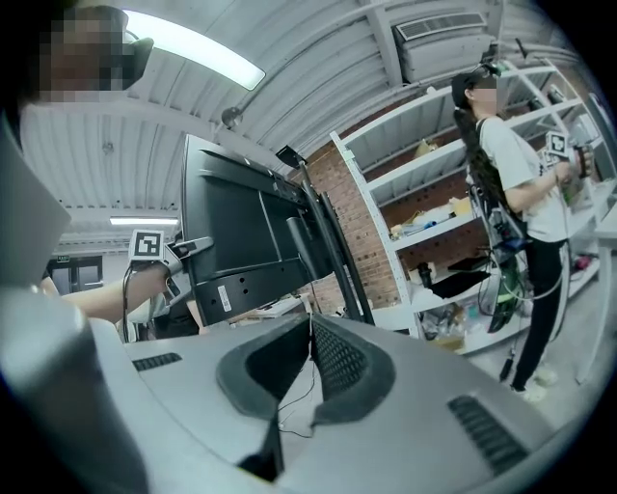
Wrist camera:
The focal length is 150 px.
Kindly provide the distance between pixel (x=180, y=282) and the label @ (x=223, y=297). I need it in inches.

3.9 inches

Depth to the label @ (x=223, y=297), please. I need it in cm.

29.7 centimeters

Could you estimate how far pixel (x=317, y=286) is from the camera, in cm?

189.2 centimeters

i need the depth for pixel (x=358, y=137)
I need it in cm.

90.2 centimeters

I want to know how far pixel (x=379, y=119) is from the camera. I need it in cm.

78.0 centimeters

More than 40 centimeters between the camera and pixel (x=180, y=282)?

no

